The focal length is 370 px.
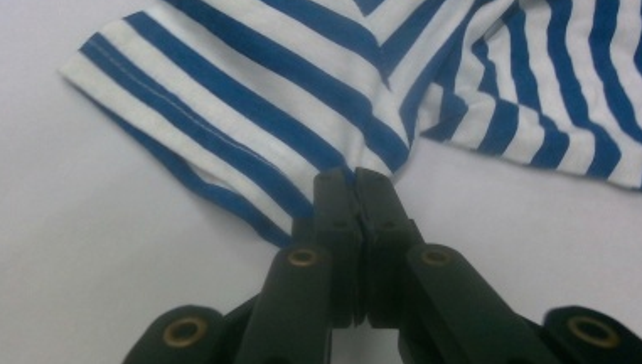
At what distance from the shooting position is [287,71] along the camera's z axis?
0.107 meters

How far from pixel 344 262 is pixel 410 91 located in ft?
0.209

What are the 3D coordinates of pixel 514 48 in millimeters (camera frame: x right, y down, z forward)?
(77, -53, 145)

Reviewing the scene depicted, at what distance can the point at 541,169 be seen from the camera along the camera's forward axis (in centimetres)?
12.9

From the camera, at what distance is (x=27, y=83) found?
0.118m

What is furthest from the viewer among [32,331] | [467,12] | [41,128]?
[467,12]

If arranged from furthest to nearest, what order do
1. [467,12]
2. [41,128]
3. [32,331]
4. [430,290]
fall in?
[467,12], [41,128], [32,331], [430,290]

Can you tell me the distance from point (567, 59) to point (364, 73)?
9.5 centimetres

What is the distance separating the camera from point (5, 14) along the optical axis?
0.127 m

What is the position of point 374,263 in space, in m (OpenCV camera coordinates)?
(0.011, 0.017, 0.075)

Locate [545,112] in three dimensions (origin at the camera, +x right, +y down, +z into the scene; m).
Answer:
(0.083, -0.026, 0.136)

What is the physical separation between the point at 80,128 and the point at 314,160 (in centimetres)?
7.8

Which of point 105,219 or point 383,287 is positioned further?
point 105,219

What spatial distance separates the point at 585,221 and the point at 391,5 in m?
0.100

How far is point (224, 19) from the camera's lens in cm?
11.0

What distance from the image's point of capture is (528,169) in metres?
0.128

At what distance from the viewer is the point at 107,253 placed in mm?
101

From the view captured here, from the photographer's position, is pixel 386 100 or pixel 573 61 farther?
pixel 573 61

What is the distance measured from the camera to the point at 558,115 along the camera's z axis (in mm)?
137

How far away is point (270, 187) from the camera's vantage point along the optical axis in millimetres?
94

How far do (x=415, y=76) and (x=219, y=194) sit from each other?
0.074 m

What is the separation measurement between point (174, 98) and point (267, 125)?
1.09 inches

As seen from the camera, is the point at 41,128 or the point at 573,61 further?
the point at 573,61
